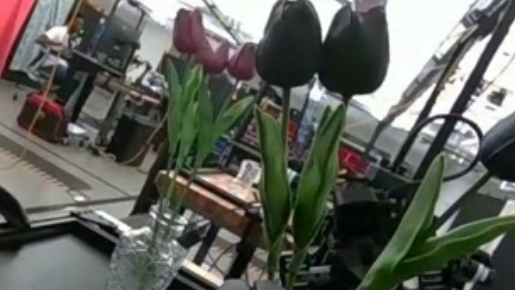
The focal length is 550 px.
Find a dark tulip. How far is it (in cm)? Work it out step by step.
Location: (354, 70)
Edge pixels: (352, 96), (357, 13)
Size in the image = √((357 − 352)² + (96 − 13)²) = 83 px
Real size ≈ 4.2 cm
Depth = focal length × real size ÷ size in the image = 550 × 4.2 ÷ 83 = 27.8 cm
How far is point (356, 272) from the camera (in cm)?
55.7
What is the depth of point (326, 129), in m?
0.305
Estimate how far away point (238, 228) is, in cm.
187.0
